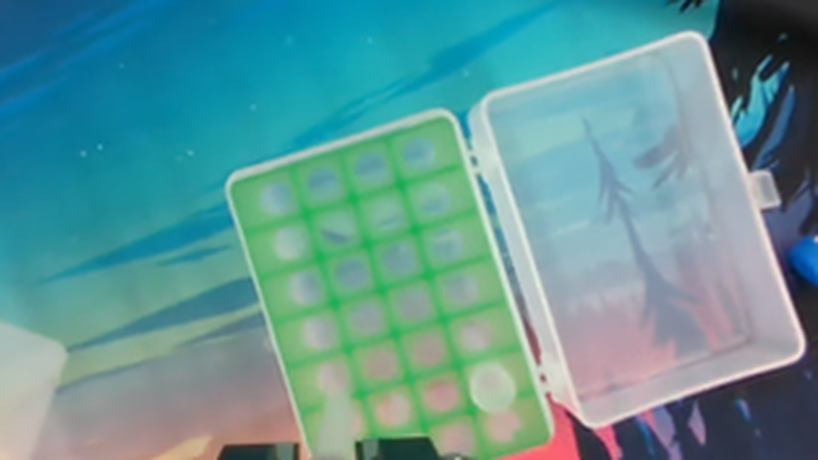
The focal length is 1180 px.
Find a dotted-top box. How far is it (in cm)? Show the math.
Location: (361, 213)
Edge pixels: (274, 345), (503, 272)
Span in the image = √((503 - 274)² + (345 - 272)²) = 240 px
Real span ≈ 8.5 cm
Distance = focal length · real span / span in the image = 1180 · 8.5 / 240 = 41.8 cm
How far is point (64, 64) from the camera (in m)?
0.56
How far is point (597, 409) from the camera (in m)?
0.46
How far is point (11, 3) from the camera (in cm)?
55.8
